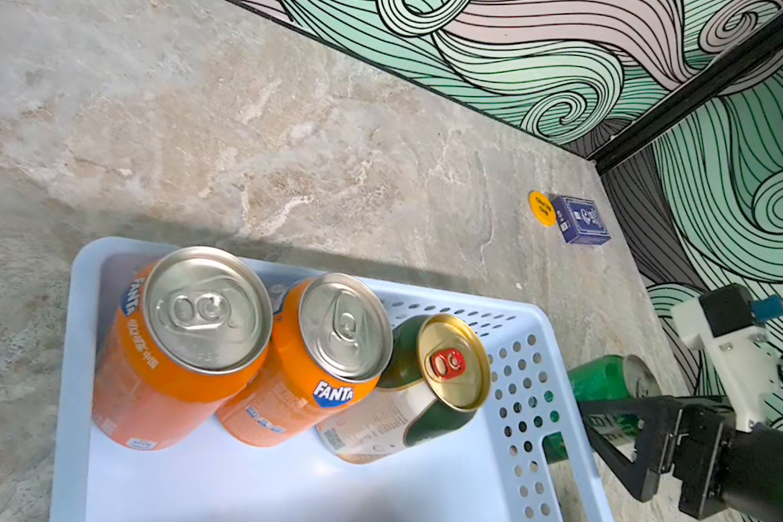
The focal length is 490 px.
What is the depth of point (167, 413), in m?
0.22
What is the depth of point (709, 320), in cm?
35.6
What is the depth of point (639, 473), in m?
0.34
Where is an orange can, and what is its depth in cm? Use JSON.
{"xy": [191, 330], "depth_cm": 20.0}
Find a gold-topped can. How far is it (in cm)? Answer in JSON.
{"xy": [435, 379], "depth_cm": 26.7}
